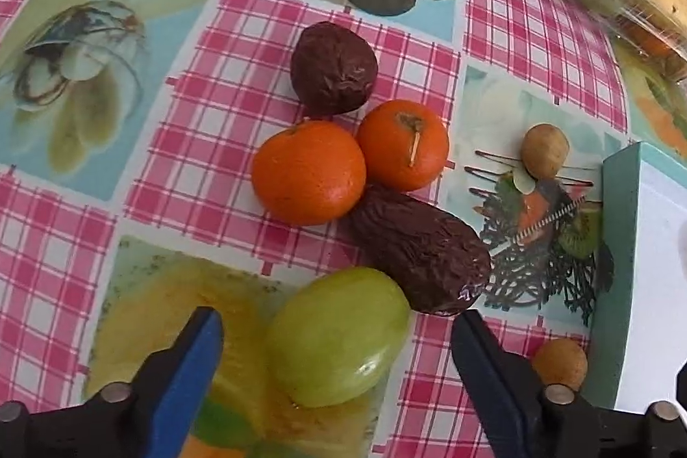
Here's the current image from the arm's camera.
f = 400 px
Judging by the image, how wide do you think the green fruit @ (337,348) is?
Just about 4.9 centimeters.
What is the depth value of the green fruit @ (337,348)?
Approximately 11.0 centimeters.
Could you estimate how far the round dark fruit @ (334,69) is from the camera?
Around 14.0 centimeters.
I'd like the distance from the camera to the long dark wrinkled fruit @ (421,254).
Somewhere near 12.7 centimeters.
